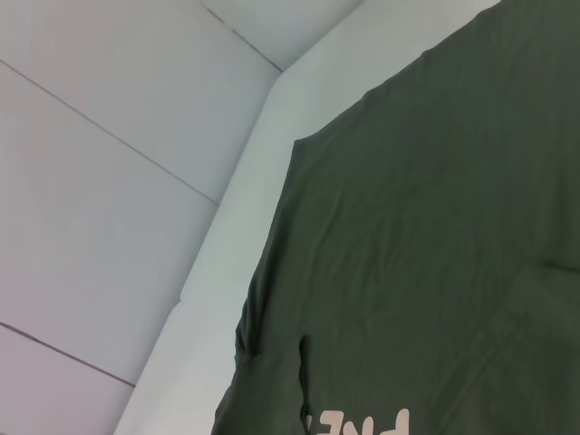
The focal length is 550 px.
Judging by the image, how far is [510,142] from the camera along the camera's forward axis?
18.71 inches

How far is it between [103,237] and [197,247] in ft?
0.581

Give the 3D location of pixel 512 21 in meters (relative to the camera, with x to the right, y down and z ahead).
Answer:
(0.227, -0.208, 0.581)

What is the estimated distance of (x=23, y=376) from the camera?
85.0 centimetres

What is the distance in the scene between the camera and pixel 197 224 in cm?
108.6

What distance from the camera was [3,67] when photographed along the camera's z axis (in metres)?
0.957

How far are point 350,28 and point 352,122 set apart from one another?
34.7cm

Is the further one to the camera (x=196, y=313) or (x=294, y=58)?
(x=294, y=58)

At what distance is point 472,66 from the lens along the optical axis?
0.597 metres

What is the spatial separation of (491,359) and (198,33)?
1026 mm

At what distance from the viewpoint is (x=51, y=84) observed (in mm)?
994

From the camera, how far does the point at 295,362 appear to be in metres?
0.555

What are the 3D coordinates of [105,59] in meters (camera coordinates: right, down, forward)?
(-0.365, -0.309, 1.065)

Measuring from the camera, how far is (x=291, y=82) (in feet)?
3.860

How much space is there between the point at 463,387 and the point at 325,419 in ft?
0.472

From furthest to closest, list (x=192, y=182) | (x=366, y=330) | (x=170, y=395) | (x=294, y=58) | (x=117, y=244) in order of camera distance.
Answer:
(x=294, y=58), (x=192, y=182), (x=117, y=244), (x=170, y=395), (x=366, y=330)

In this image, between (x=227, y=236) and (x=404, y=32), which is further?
(x=227, y=236)

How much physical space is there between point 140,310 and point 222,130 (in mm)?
421

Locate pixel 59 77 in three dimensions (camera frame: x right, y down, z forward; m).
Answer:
(-0.428, -0.258, 1.005)

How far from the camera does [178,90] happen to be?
3.737 ft

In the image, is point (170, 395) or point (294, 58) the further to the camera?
point (294, 58)

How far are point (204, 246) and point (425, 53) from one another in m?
0.540

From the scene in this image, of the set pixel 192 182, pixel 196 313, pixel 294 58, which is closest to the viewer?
pixel 196 313
